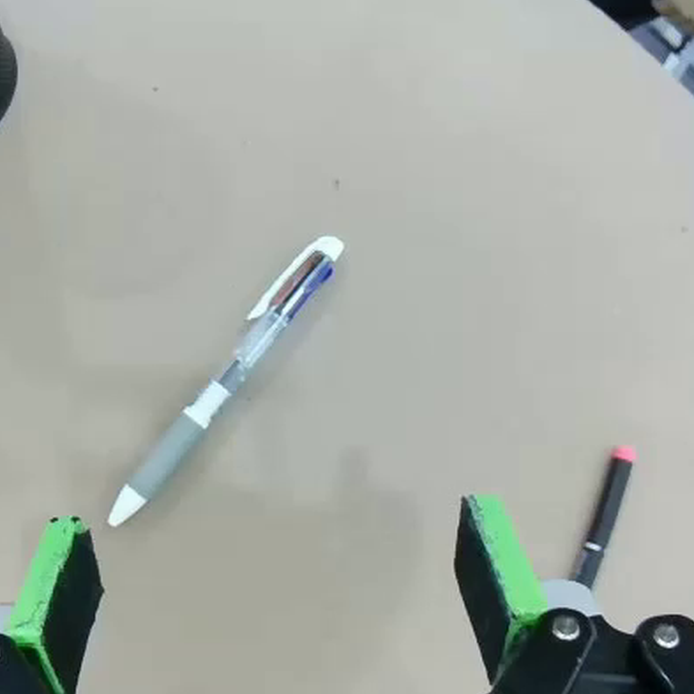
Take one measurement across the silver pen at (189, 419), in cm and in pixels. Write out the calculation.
Actual span ~ 14.5 cm
Edge pixels: (108, 523), (334, 236)
Apparent span = sqrt((334 - 108)**2 + (523 - 236)**2) = 365 px
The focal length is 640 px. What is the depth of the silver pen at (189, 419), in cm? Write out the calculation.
Distance = focal length * actual span / apparent span = 640 * 14.5 / 365 = 25.4 cm
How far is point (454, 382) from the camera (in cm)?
26.1
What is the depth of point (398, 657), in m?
0.248
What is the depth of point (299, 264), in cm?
25.4
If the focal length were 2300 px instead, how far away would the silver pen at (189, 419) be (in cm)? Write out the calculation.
Distance = focal length * actual span / apparent span = 2300 * 14.5 / 365 = 91.4 cm
